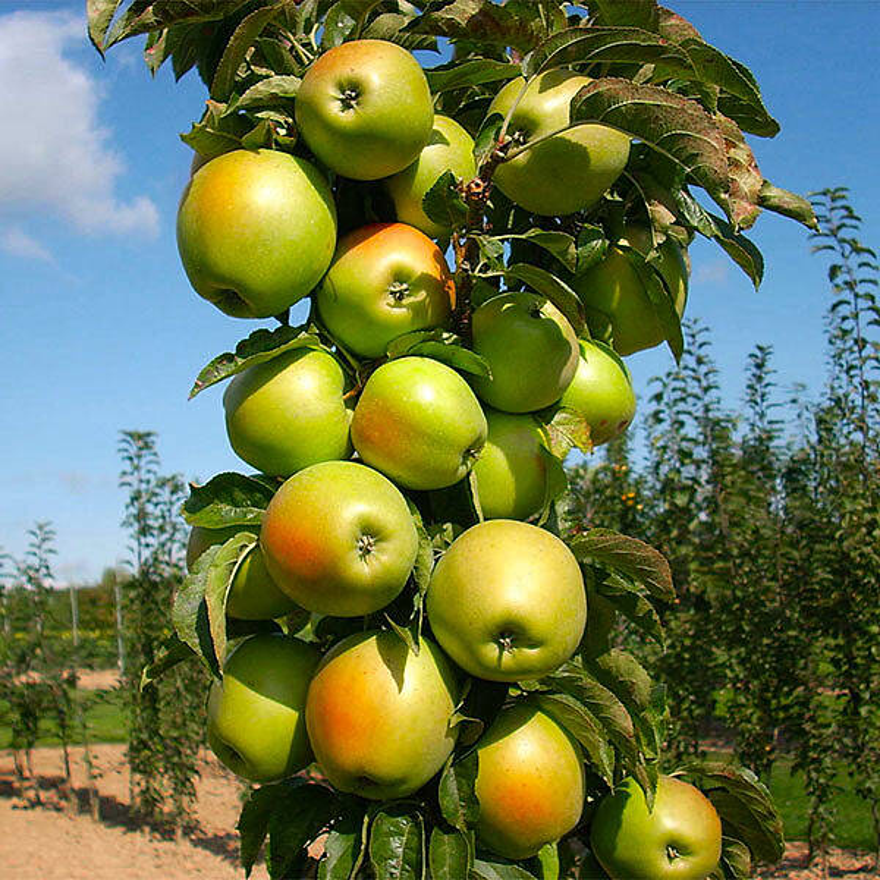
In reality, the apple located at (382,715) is 7.5 cm wide.
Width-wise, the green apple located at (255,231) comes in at 7.6 cm.
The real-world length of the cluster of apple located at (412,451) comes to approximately 38.8 cm.
